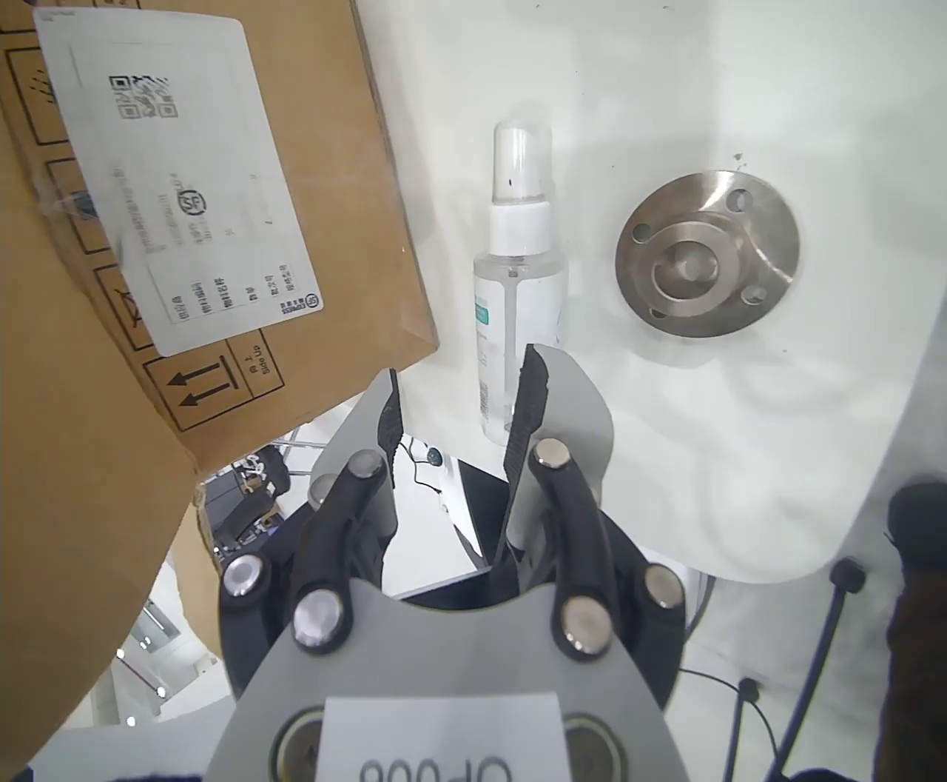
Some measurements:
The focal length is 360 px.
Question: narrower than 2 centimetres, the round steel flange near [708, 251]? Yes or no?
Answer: no

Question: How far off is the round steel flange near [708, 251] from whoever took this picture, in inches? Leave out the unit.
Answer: 5

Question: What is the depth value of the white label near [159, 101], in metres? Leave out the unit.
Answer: 0.13

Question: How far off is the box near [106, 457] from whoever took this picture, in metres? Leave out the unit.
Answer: 0.12

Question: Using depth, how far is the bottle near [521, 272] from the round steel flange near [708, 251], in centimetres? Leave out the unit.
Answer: 7

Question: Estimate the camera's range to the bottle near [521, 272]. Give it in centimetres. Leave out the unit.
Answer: 14

